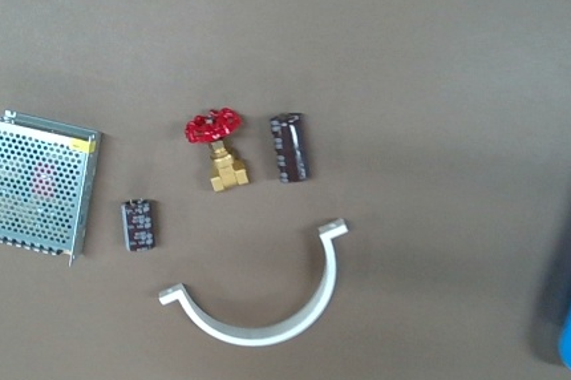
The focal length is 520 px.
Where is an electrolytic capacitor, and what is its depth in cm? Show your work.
Pixel: (291, 149)
Edge pixels: (285, 115), (294, 181)
Size in the image = √((294 − 285)² + (181 − 115)²) = 67 px
True size ≈ 6.1 cm
Depth = focal length × true size / size in the image = 520 × 6.1 / 67 = 47.3 cm
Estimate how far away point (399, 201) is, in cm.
50.5
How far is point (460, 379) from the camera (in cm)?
55.0
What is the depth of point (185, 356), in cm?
56.2
